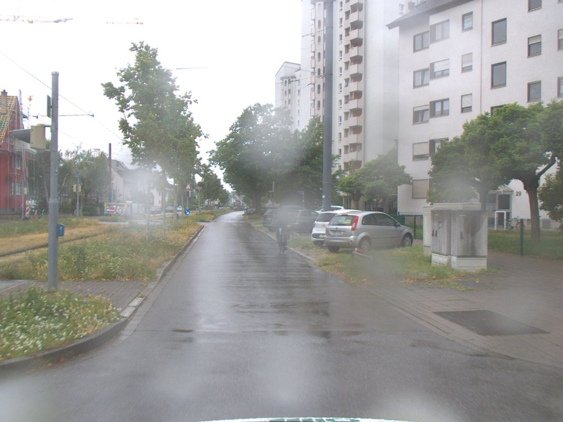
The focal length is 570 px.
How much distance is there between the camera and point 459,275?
1265cm

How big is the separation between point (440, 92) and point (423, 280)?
32177 millimetres

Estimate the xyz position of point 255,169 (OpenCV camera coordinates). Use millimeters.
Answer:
(-3613, -5554, 79452)

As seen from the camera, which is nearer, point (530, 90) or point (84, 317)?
point (84, 317)

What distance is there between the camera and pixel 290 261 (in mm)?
20079

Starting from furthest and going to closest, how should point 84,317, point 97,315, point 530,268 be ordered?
point 530,268 > point 97,315 > point 84,317

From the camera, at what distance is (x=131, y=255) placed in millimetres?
14402

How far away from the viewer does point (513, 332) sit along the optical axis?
724 centimetres

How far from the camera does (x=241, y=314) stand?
817 centimetres

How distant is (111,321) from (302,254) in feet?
42.5

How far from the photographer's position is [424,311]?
28.4ft

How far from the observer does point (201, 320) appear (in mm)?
7737

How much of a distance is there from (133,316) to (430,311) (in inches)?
174

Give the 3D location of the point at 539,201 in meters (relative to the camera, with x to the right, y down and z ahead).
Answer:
(9.54, -0.33, 20.90)

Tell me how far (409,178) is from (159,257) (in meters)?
32.0

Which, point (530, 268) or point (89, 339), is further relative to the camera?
point (530, 268)

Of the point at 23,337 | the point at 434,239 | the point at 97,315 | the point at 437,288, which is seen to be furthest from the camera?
the point at 434,239

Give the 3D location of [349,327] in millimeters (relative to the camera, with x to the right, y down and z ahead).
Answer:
(901, 1457, 7477)

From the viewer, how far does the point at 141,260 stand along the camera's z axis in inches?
493

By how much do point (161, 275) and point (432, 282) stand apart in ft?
18.9

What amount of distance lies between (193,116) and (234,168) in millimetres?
47595

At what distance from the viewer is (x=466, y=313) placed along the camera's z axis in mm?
8429

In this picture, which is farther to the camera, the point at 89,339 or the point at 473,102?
the point at 473,102
